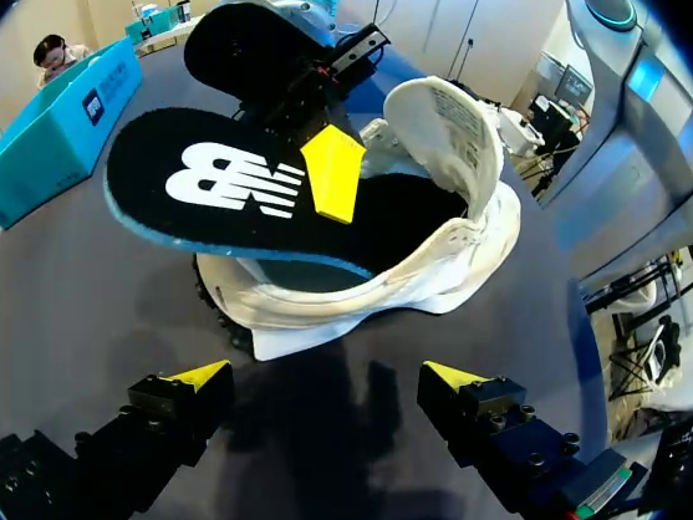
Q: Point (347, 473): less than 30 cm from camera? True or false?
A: True
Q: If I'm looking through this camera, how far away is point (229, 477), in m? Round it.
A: Looks like 0.13 m.
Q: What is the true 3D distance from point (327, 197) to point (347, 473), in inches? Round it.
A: Looks like 7 in.
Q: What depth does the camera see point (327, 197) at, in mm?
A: Approximately 104 mm.
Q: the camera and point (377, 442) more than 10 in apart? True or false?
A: False
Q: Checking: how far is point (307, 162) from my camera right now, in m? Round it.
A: The camera is 0.11 m from point (307, 162).
